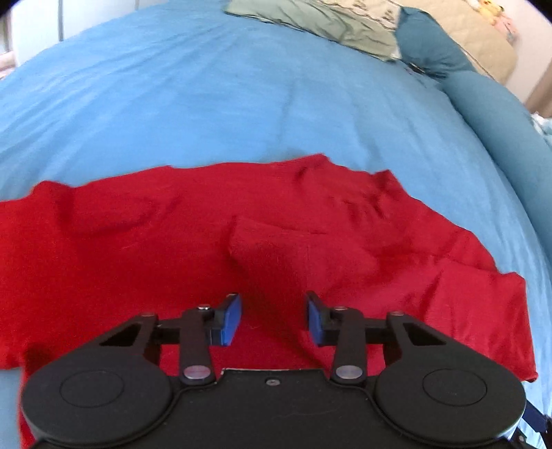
* **depth of pixel column 304, row 240:** 17.3 cm
* **depth reading for pixel column 405, row 282:** 18.1 cm
* **which nearer pixel column 130, row 46 or pixel column 140, row 237:** pixel column 140, row 237
* **pixel column 384, row 177 camera depth:** 24.8 cm
* **proximity winner pixel column 204, row 149 vs pixel column 195, row 66:** pixel column 204, row 149
* **distance pixel column 204, row 149 to pixel column 405, row 282:** 20.2 cm
